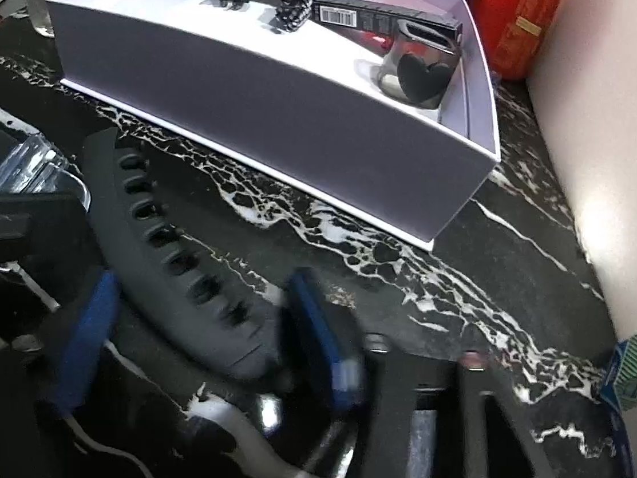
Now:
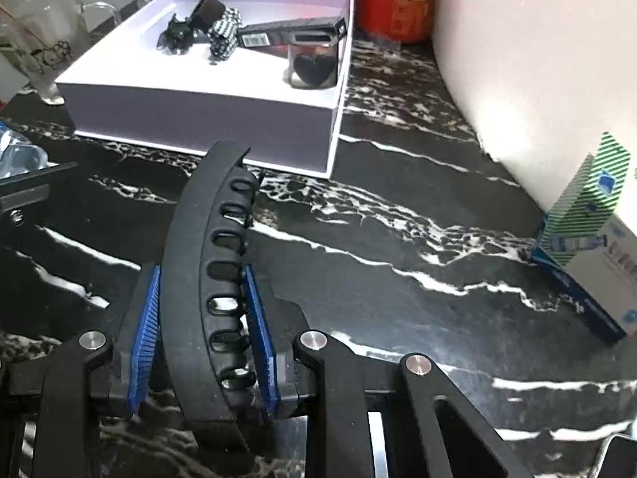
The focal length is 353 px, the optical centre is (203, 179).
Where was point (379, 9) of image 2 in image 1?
[486, 28]
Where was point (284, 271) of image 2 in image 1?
hidden
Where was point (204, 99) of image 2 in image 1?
[289, 78]
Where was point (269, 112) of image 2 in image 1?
[397, 134]
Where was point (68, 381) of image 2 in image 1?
on the gripper
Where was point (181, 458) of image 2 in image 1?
out of view
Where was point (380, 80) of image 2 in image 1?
hidden
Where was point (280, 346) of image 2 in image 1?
on the gripper
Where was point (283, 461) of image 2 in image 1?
out of view
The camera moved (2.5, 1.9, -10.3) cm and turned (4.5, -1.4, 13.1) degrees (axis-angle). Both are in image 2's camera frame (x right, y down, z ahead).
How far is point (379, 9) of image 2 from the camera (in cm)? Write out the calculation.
In image 1: (486, 28)
Lens distortion: too large to triangulate
Depth by eye: about 32.3 cm
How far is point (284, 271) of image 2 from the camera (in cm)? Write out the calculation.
In image 1: hidden, so can't triangulate
Depth by eye: about 19.2 cm
